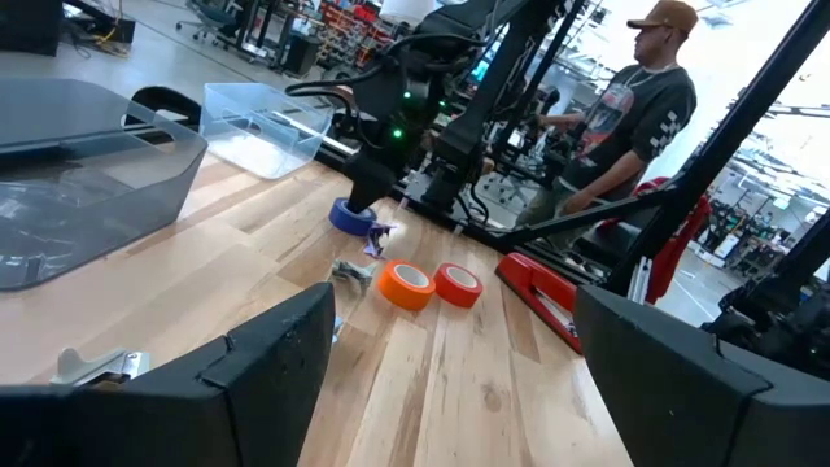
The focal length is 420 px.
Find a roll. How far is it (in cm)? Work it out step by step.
Location: (405, 284)
Endpoints: (382, 273), (430, 298)
Size in the image = √((430 − 382)² + (298 − 273)²) = 54 px
Physical size ≈ 6.0 cm
Depth = focal length × physical size ÷ size in the image = 420 × 6.0 ÷ 54 = 46.7 cm
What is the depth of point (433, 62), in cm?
47.7
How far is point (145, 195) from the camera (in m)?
0.34
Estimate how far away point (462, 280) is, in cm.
53.1
